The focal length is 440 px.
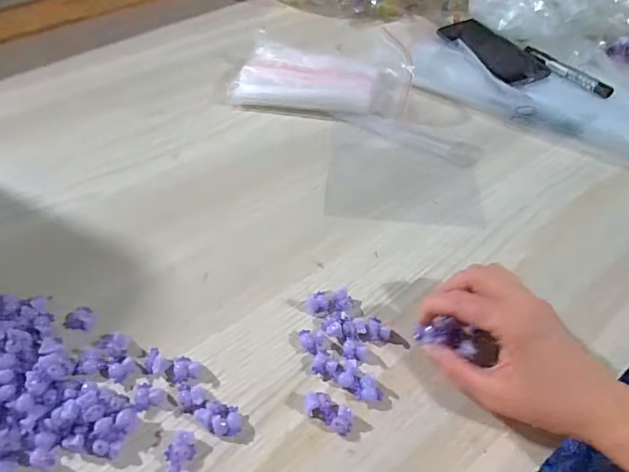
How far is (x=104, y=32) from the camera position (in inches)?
25.54

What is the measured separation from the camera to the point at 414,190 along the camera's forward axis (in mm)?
450

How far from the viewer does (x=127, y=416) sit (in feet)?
0.955

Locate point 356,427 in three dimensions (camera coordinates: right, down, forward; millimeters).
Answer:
(29, 133, 303)

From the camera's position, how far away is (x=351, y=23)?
0.666 meters

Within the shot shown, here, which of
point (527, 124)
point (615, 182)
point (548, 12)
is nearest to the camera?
point (615, 182)

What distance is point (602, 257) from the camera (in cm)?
39.2

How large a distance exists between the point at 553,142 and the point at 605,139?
5.7 cm

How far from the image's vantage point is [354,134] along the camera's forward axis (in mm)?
497

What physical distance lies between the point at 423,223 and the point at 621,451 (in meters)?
0.227

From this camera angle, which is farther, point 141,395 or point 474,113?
point 474,113

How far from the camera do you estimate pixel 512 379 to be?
0.941 ft

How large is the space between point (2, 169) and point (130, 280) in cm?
21.0

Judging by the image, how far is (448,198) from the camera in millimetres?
445

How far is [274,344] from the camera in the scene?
342 mm

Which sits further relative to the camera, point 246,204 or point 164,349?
point 246,204

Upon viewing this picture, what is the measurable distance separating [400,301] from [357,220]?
9.5 centimetres

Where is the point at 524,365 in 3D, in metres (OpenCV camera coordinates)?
(0.136, 0.084, 0.282)

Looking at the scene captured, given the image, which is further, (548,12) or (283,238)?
(548,12)

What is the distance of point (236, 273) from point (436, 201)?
0.697ft

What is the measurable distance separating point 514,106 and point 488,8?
173 millimetres

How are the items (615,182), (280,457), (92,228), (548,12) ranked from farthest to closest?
(548,12) > (615,182) > (92,228) > (280,457)

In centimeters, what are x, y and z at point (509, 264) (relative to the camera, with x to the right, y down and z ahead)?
(17.5, 2.5, 39.1)
